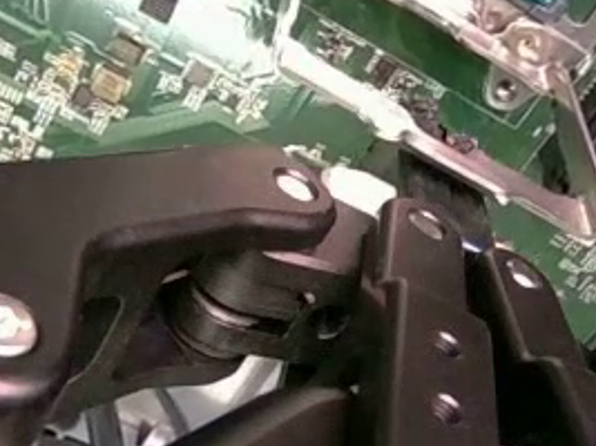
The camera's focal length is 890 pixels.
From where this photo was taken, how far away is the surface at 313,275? 111 mm
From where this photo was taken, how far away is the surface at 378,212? 125 mm
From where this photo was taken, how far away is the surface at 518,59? 188 mm
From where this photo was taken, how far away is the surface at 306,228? 110 mm
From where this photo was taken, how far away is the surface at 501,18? 184 mm
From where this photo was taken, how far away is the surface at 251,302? 109 mm
